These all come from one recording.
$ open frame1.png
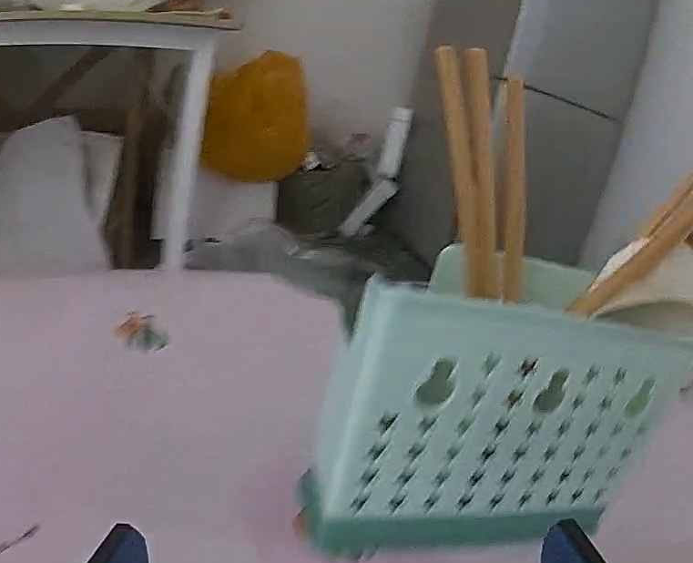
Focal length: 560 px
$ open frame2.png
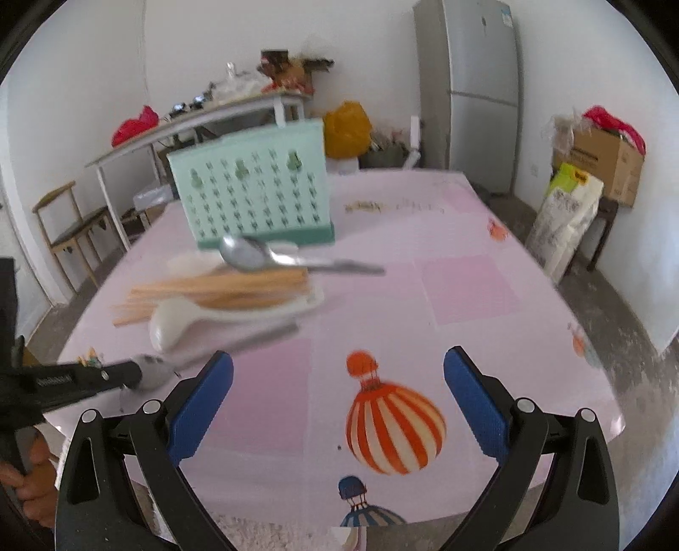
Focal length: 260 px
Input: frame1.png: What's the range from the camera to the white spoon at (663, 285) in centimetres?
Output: 20.8 cm
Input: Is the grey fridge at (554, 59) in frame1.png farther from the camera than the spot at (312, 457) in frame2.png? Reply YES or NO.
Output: YES
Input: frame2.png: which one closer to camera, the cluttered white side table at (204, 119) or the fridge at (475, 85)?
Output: The cluttered white side table
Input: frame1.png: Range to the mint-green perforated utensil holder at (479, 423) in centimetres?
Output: 23.4 cm
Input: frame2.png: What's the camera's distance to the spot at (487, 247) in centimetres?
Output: 29.2 cm
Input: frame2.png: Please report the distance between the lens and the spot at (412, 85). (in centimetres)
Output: 163.7 cm
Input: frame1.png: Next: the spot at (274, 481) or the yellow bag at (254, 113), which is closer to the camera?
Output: The spot at (274, 481)
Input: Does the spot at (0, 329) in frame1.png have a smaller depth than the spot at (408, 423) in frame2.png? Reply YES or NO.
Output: NO
